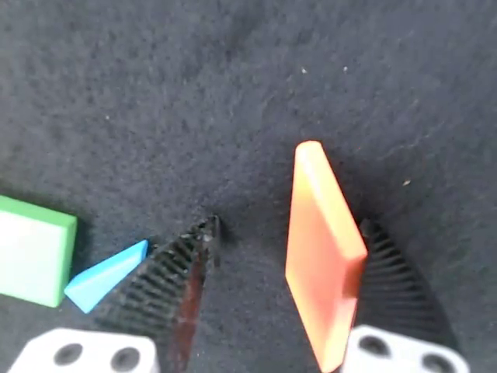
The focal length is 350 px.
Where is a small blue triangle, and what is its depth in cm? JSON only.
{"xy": [106, 276], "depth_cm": 12.2}
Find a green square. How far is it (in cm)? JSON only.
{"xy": [31, 249], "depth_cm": 11.7}
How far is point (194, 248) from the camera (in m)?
0.107
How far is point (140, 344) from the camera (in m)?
0.074
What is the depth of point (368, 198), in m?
0.116
